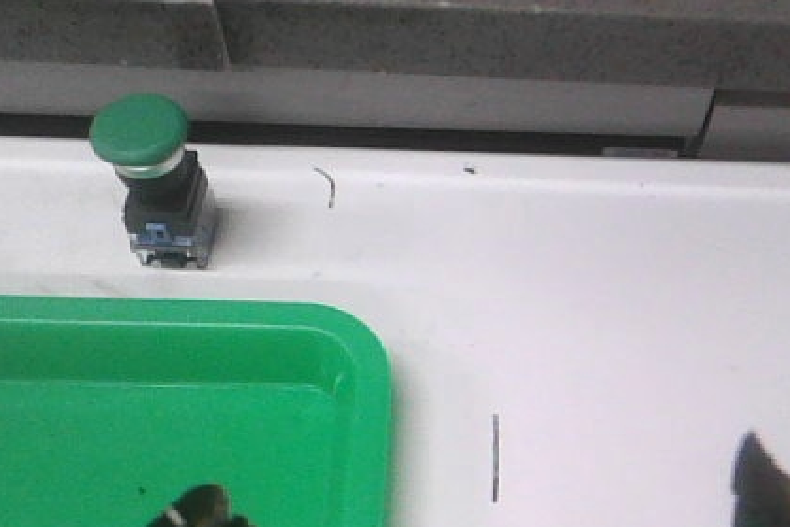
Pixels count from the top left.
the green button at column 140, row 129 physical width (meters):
0.036
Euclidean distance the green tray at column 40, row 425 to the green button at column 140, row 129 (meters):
0.124
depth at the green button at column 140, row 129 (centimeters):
36.8
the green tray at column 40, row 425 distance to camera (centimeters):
37.0
